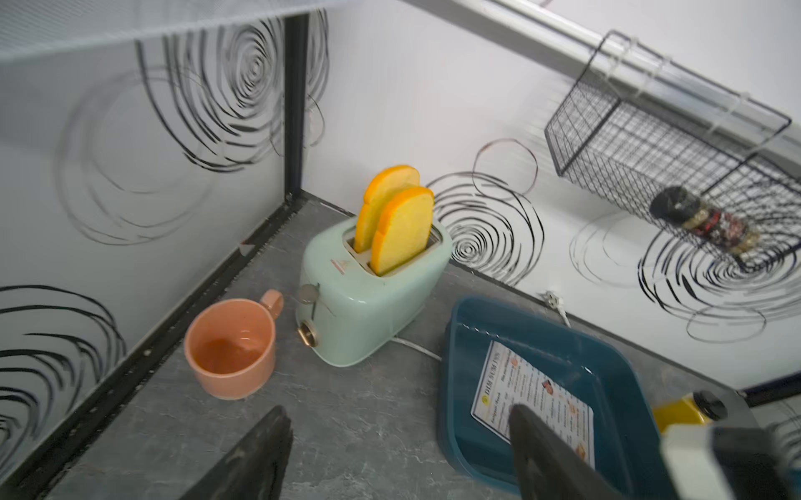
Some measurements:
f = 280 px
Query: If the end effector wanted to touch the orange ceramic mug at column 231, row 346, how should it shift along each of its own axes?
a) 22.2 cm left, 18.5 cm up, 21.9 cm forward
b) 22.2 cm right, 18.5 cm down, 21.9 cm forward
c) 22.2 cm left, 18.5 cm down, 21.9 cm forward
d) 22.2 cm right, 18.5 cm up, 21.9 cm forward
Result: c
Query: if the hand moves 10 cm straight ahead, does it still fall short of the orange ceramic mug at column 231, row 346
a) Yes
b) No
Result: a
